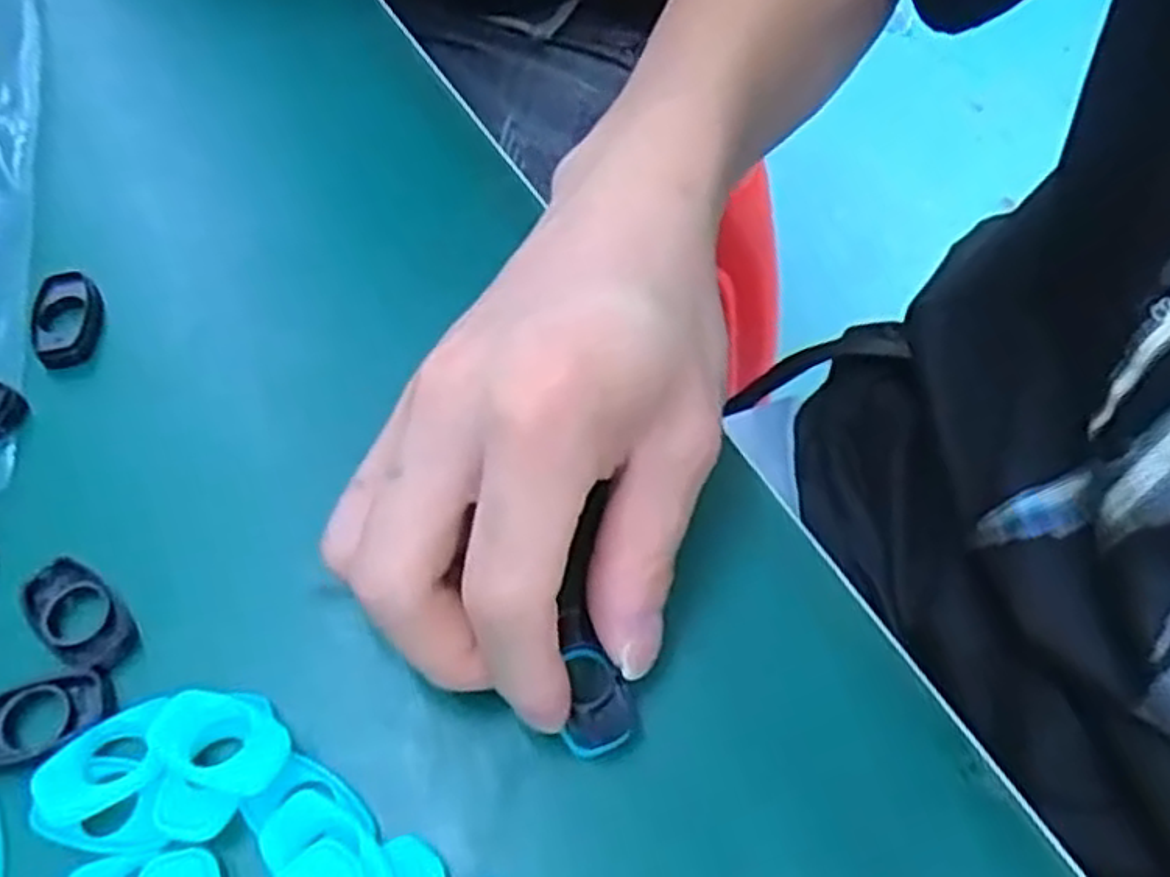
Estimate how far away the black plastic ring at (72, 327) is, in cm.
29.6
